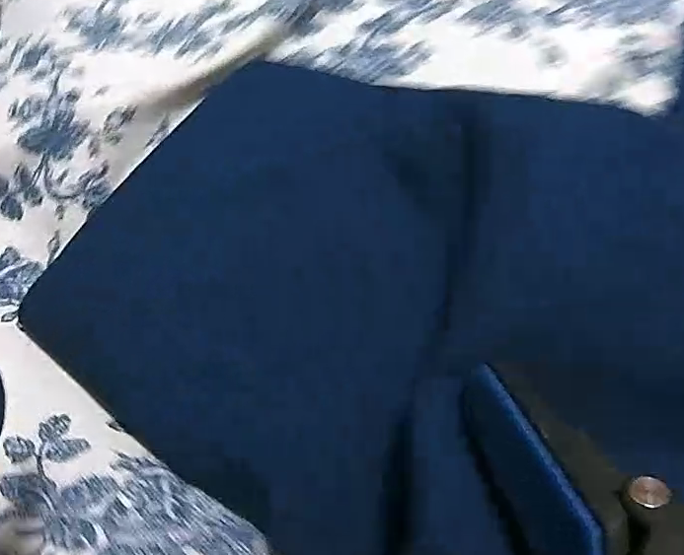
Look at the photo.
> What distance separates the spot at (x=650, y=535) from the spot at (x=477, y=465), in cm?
4.3
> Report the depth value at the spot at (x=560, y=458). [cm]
8.3
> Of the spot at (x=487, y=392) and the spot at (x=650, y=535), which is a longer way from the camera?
spot at (x=487, y=392)
